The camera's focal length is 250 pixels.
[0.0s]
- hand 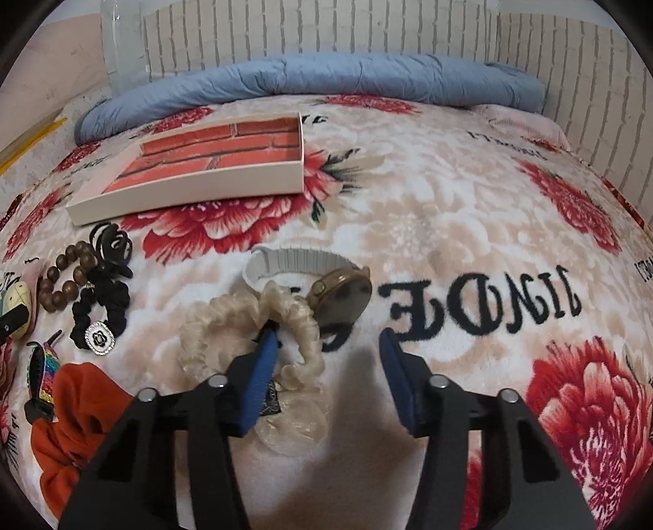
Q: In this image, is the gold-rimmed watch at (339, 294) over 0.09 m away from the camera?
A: Yes
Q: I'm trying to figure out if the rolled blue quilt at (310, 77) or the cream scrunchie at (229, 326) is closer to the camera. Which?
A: cream scrunchie
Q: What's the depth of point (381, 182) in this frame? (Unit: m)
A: 0.260
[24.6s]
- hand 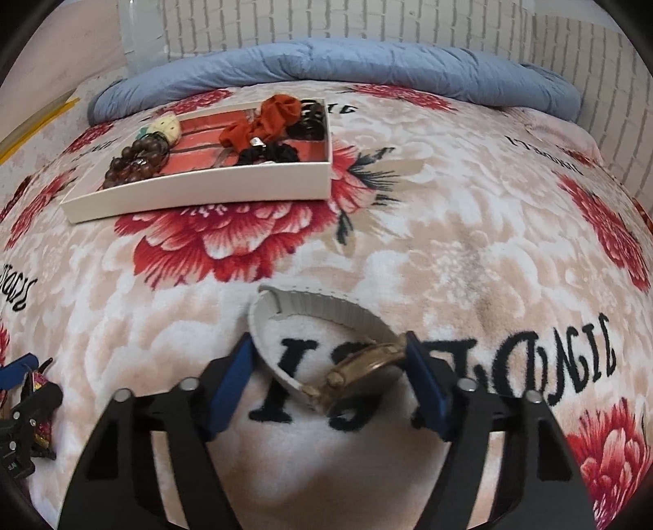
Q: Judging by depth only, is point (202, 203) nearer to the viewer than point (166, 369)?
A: No
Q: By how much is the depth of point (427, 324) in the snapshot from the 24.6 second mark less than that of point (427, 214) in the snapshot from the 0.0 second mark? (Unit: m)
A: 0.088
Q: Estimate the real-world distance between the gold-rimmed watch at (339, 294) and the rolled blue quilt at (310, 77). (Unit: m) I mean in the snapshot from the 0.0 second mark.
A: 0.787
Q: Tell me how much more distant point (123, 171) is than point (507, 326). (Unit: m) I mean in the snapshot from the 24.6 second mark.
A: 0.112
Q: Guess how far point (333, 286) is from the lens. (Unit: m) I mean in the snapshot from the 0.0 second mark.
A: 0.123
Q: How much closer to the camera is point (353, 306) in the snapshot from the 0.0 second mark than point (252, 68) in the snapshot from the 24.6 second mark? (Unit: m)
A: 0.427
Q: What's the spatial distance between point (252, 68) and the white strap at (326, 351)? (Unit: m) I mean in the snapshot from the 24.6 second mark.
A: 0.820
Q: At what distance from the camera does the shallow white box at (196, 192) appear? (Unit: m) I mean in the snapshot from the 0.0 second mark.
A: 0.224
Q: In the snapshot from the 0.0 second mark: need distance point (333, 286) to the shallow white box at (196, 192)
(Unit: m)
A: 0.190
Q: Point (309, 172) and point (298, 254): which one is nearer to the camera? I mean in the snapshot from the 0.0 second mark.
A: point (298, 254)
